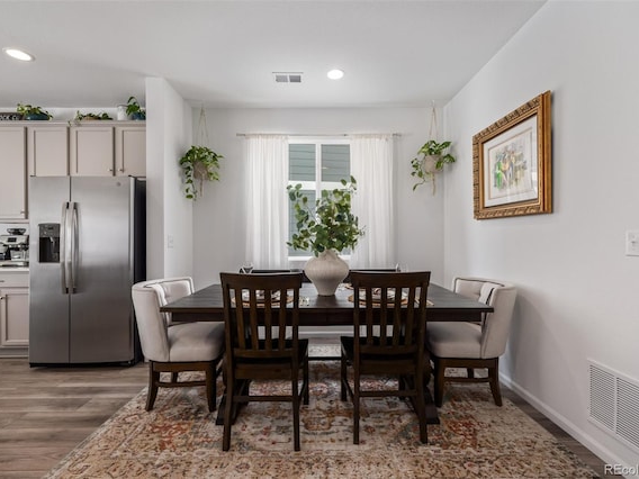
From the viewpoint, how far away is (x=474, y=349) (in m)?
2.30

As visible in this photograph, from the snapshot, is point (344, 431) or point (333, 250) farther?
point (333, 250)

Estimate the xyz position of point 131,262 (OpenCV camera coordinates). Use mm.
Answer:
(-1776, 218, 3190)

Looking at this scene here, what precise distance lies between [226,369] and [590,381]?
2.08 m

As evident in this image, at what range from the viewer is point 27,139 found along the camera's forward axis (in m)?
3.71

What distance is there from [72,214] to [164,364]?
1.87m

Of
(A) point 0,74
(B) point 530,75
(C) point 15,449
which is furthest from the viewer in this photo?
(A) point 0,74

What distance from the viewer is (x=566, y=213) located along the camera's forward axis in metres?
2.12

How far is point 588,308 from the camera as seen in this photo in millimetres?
1937

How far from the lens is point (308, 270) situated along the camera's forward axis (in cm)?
248

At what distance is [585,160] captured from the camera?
1959 mm

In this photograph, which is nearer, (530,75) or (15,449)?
(15,449)

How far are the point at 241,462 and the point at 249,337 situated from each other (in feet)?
2.11

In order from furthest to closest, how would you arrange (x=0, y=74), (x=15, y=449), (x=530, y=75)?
(x=0, y=74) → (x=530, y=75) → (x=15, y=449)

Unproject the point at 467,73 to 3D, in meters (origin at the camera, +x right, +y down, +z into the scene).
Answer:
(1.43, -1.60, 3.30)

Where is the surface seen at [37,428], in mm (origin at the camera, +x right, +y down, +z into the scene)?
(-1817, 1221, 2178)

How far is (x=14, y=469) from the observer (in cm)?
180

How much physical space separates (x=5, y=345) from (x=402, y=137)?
192 inches

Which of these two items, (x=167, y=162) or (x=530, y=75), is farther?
(x=167, y=162)

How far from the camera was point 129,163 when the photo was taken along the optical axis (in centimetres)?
367

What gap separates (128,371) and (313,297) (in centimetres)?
203

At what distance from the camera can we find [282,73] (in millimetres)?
3246

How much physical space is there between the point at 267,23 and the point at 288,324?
7.02 feet
